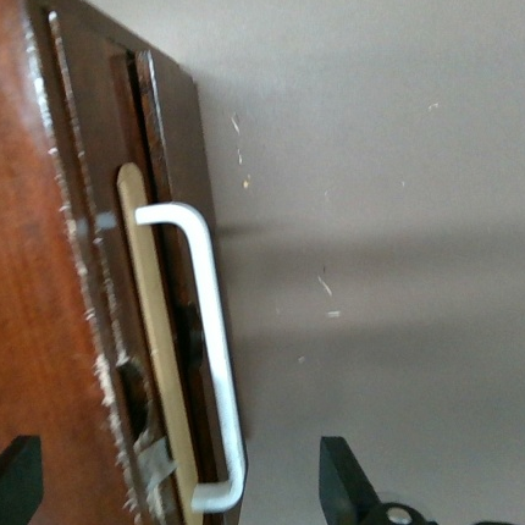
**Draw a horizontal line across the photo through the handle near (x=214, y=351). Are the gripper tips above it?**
No.

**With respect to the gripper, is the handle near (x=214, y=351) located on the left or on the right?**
It's right for the handle near (x=214, y=351).

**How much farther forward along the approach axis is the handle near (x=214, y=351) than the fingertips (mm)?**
About 66 mm, forward only.

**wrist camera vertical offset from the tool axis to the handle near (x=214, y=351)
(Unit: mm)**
Nudge it 17 mm up.

